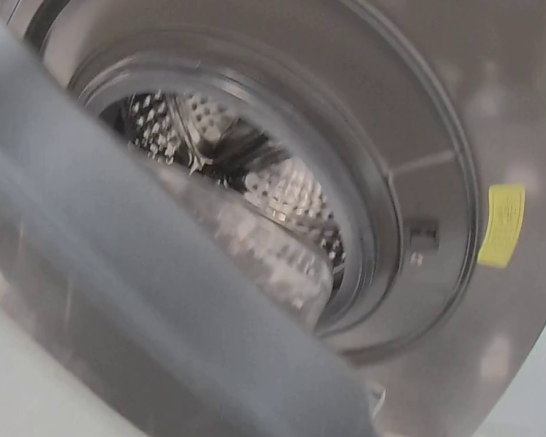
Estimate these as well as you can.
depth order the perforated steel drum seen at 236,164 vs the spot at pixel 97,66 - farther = The perforated steel drum seen at 236,164.
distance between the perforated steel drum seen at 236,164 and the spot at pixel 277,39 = 0.467 m.
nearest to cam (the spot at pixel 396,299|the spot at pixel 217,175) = The spot at pixel 396,299.
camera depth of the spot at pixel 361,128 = 0.167 m.
